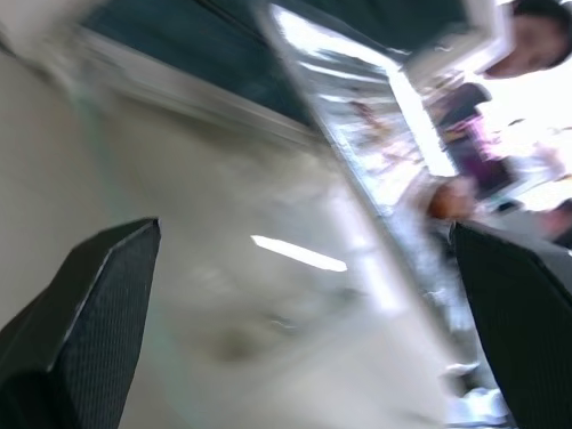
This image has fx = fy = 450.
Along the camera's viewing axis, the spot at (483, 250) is 0.090 metres out.
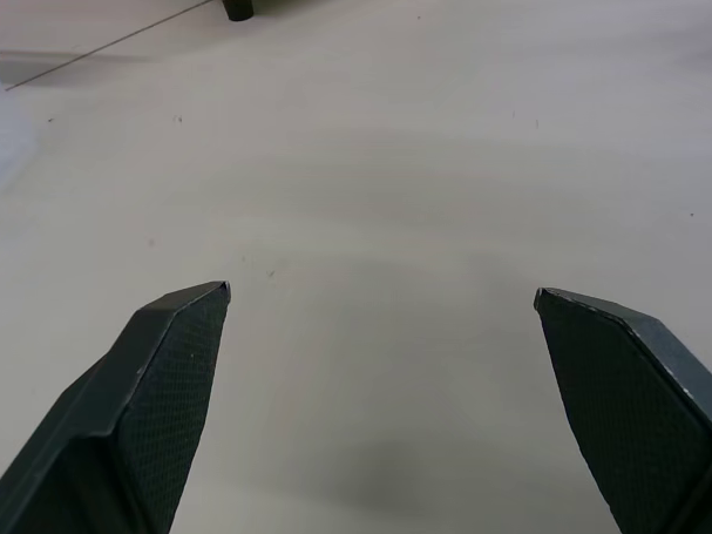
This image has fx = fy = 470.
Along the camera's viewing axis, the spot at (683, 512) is 0.061 metres out.
